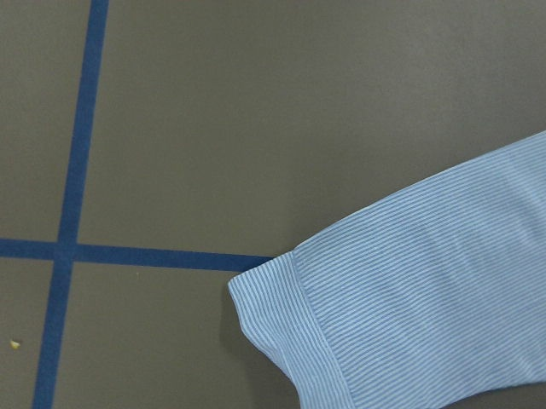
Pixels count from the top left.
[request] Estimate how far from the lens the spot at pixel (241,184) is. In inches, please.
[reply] 9.5 inches
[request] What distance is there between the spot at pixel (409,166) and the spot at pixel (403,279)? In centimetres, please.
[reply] 7.4 centimetres
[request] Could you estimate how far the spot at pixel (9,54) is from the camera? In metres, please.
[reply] 0.224 metres
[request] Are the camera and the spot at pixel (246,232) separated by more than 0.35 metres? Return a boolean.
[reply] False
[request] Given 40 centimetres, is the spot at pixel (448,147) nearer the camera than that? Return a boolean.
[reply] True
